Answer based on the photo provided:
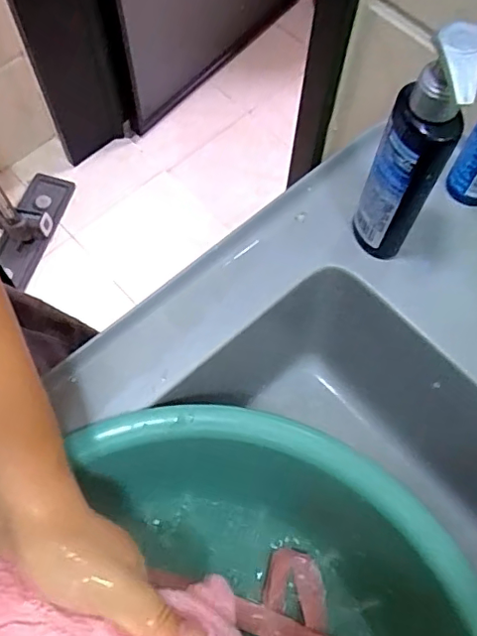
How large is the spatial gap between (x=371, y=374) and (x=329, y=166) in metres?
0.169

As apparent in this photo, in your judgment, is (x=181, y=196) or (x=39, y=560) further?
(x=181, y=196)

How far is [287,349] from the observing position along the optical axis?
0.505 metres

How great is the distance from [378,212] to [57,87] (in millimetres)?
1244

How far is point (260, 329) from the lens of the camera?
506 mm

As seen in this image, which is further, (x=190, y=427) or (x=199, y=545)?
(x=199, y=545)

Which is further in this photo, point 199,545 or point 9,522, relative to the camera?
point 199,545

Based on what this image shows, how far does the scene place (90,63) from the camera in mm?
1297

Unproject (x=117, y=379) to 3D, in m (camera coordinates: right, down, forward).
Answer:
(-0.084, 0.043, 0.376)

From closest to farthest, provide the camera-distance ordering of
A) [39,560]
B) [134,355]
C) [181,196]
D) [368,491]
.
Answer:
[39,560] → [368,491] → [134,355] → [181,196]

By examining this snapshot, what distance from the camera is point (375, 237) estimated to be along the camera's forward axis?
15.65 inches

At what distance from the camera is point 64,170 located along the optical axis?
1467 millimetres

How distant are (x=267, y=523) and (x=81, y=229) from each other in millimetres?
1245

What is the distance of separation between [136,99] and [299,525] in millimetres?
1262

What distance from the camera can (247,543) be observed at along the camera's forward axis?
16.22 inches

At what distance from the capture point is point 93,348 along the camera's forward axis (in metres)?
0.378

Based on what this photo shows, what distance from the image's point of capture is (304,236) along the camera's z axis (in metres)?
0.430

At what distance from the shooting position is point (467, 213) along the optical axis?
435 mm

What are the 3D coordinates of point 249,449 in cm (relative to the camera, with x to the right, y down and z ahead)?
(0.7, 8.8, 36.4)

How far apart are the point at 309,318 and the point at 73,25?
108.2 cm

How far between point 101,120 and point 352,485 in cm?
131.9

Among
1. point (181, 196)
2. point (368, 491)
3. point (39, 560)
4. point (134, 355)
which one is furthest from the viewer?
point (181, 196)

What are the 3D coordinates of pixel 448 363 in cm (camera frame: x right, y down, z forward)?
(14.3, 3.2, 38.9)
